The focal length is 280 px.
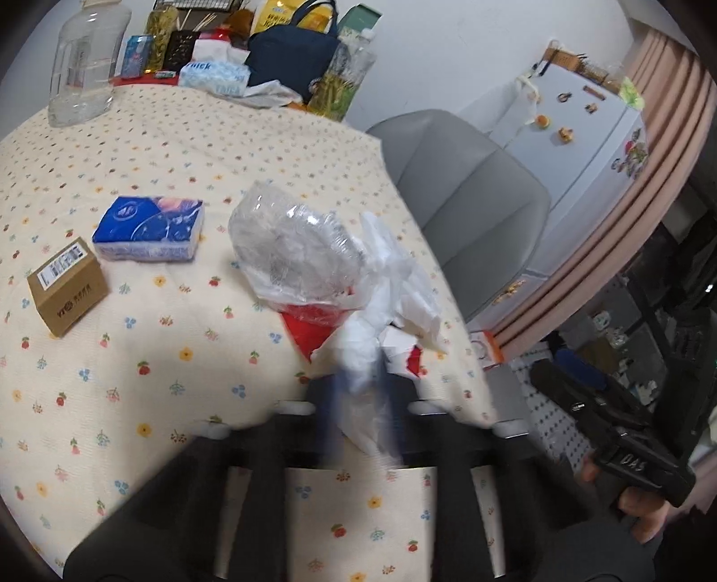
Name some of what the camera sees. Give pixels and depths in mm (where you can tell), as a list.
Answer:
- blue tissue pack (149, 235): 127 mm
- flowered worktop (179, 359): 117 mm
- crumpled clear plastic bag (295, 251)
- red wrapper (309, 327): 169 mm
- small cardboard box (67, 293)

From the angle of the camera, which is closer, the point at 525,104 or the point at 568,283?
the point at 525,104

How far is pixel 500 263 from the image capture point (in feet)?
1.605

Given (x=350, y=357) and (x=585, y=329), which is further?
(x=585, y=329)

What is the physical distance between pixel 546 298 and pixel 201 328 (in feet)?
4.927

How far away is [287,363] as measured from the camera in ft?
0.484

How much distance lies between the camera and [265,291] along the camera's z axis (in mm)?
150

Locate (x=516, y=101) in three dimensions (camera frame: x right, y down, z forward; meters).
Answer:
(0.694, -0.813, 0.857)

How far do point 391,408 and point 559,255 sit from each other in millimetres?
1316

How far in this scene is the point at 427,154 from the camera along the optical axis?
0.593 metres

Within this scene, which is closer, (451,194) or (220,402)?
(220,402)

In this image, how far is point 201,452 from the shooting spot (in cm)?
5.5

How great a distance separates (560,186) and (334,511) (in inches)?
44.06

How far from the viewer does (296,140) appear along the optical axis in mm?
357

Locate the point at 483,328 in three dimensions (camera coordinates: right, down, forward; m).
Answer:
(0.700, 0.236, 1.418)

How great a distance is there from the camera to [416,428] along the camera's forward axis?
0.074m

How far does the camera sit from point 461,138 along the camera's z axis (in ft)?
1.866

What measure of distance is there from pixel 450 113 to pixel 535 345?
6.580ft
